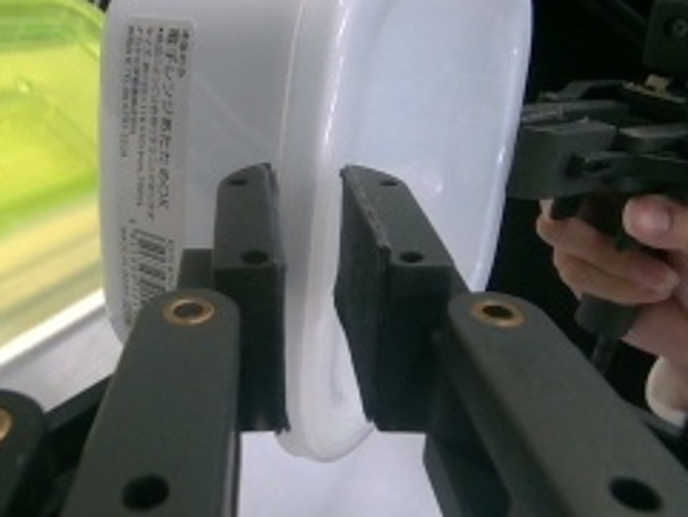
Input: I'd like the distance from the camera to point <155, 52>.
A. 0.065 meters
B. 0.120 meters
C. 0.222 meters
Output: B.
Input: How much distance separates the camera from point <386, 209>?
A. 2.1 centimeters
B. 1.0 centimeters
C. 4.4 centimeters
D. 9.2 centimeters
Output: D.
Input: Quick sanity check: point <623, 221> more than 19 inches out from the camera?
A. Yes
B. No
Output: B.
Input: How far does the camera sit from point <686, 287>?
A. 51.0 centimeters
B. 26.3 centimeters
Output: B.
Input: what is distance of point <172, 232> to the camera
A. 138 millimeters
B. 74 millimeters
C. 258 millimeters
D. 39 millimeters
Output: A.
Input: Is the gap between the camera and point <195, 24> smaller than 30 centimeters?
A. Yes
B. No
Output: A.
